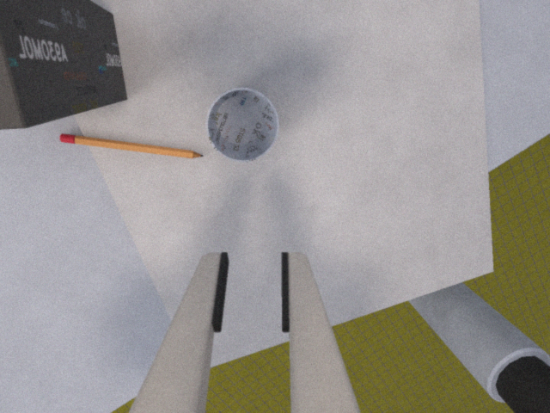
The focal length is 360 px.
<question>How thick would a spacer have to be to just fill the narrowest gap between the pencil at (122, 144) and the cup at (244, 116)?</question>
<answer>22 mm</answer>
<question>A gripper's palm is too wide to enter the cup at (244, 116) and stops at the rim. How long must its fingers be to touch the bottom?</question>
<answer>36 mm</answer>
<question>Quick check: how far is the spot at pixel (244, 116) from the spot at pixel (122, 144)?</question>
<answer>106 mm</answer>
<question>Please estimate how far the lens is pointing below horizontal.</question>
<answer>68 deg</answer>
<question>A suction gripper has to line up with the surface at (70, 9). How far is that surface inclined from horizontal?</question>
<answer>90 deg</answer>
